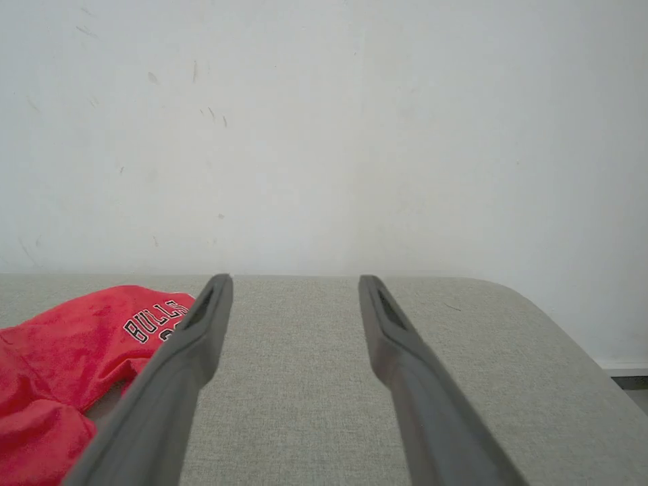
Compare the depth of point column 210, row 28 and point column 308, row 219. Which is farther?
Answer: Point column 308, row 219.
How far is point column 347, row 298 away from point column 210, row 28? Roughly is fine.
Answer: 39 centimeters.
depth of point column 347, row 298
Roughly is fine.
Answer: 42 centimeters.
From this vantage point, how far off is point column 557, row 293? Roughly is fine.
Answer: 64 centimeters.
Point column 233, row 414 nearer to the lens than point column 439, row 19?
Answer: Yes.
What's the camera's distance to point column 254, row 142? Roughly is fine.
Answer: 49 centimeters.
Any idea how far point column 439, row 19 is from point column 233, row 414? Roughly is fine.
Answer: 50 centimeters.
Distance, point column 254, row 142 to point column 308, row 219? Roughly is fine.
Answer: 15 centimeters.
